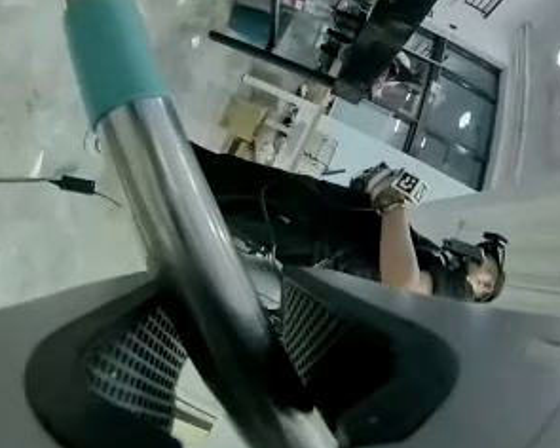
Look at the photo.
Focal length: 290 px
Input: Find out if the surface at (475, 54) is farther than 300cm from the camera
Answer yes or no.
Output: yes
Input: Depth reading at the surface at (48, 40)? Answer in cm.
Output: ~46.3cm
Input: Give me the difference in range between the surface at (242, 131) and the surface at (224, 306), the first being farther. Answer in cm.
Output: ~223.1cm
Input: How much deeper does the surface at (173, 8) sit in the image than the surface at (16, 48)? Answer in cm.
Output: ~44.1cm
Input: In this picture, how far from the camera is the surface at (479, 145)? Answer in cm.
Output: ~607.0cm
Input: How far is the surface at (173, 8) from the surface at (479, 145)? Answer in cm.
Output: ~739.5cm
